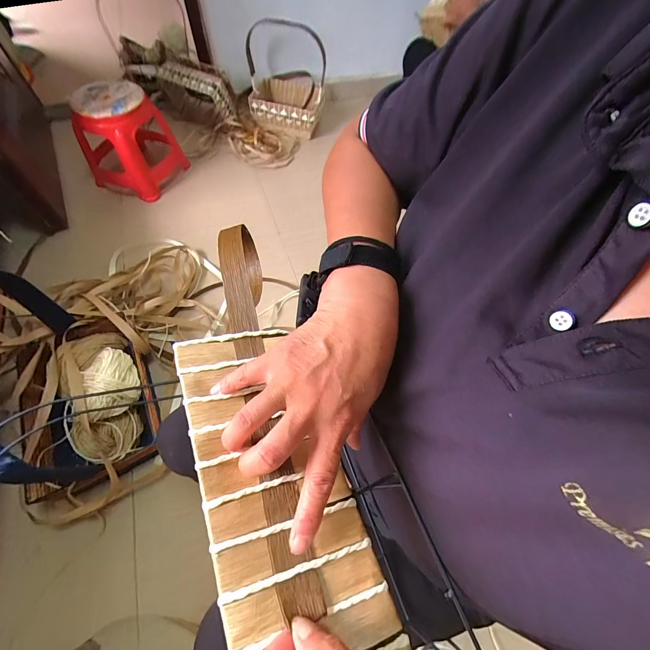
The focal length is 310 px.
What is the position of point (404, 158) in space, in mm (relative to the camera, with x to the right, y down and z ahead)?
(73, -154, 287)

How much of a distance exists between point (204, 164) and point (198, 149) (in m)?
0.118

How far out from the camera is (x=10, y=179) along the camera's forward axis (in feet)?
3.229

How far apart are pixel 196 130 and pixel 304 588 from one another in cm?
176.5

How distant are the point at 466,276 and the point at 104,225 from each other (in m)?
1.507

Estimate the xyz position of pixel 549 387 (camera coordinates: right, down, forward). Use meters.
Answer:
(0.126, 0.035, 0.174)

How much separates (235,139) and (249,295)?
137.8 cm

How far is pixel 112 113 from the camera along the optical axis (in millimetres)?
1092

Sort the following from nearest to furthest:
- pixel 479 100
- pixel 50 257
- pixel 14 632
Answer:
1. pixel 479 100
2. pixel 14 632
3. pixel 50 257

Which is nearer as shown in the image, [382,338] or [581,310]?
[581,310]

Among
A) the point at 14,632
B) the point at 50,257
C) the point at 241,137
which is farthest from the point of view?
the point at 241,137

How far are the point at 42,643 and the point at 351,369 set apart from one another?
92.7 centimetres

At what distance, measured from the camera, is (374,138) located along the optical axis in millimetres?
301

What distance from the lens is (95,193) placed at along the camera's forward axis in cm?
128.3

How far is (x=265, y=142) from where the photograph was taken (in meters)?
1.388

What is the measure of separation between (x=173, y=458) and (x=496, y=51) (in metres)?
0.555

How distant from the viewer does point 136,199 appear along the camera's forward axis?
1238mm

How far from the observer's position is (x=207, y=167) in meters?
1.368

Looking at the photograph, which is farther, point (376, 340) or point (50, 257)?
point (50, 257)

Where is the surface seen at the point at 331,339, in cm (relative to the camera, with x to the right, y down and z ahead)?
(0.5, 1.0, 22.0)

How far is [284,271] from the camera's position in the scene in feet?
3.609

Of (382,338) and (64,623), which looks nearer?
(382,338)

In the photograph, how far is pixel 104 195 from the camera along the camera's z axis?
1.305m
